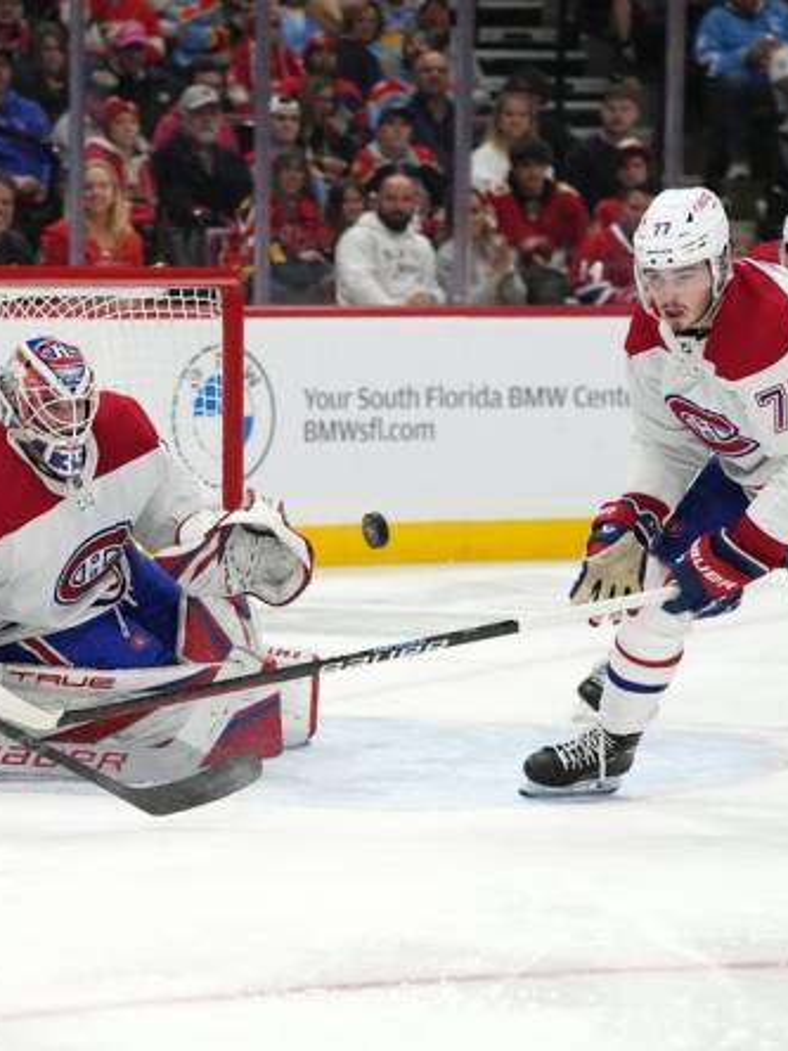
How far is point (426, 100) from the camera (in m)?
16.36
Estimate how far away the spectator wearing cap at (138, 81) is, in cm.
1581.2
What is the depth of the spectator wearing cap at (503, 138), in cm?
1664.1
